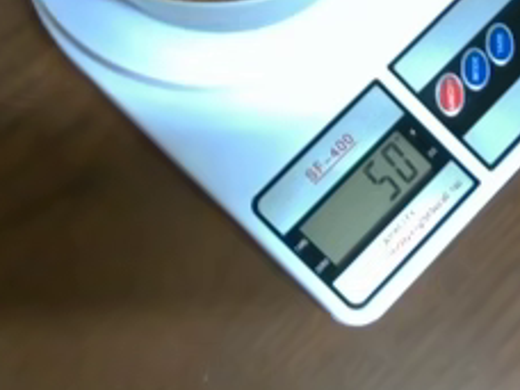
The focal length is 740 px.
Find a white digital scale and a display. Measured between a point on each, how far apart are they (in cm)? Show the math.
White digital scale: pixel (354, 119), depth ≈ 27.2 cm
Display: pixel (372, 190), depth ≈ 27.0 cm
Gap in the image plane ≈ 2.7 cm
Depth gap = 27.2 - 27.0 = 0.2 cm
Distance = sqrt(gap in the image plane^2 + depth gap^2) = sqrt(2.7^2 + 0.2^2) = 2.7 cm
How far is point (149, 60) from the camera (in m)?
0.26
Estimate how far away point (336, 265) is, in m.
0.27
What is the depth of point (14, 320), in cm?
27.2
